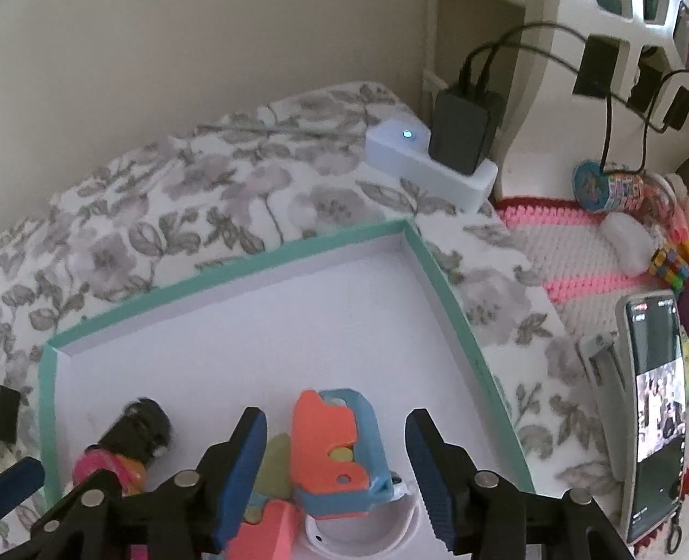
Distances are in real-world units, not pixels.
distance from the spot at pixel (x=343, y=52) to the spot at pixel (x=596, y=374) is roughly 468 millimeters
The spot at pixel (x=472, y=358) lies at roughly 170 millimeters from the camera.
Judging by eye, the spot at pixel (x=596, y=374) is 181 millimeters from the camera.
